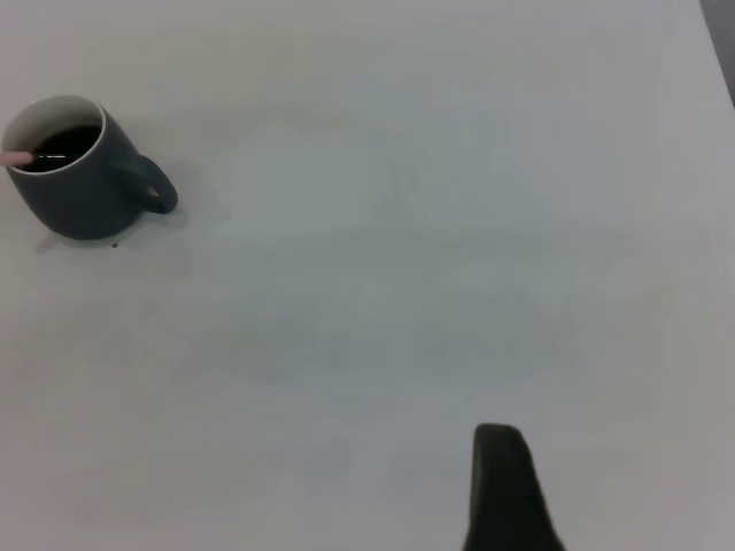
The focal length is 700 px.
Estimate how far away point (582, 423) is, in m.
0.474
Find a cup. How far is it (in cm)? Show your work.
Pixel: (75, 189)
Edge pixels: (36, 217), (125, 135)
Apparent size = sqrt((125 - 36)^2 + (217 - 135)^2) = 121 px
Real size ≈ 9.3 cm
Distance = focal length * real size / apparent size = 700 * 9.3 / 121 = 53.8 cm
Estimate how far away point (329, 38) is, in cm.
65.9
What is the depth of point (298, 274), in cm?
53.8
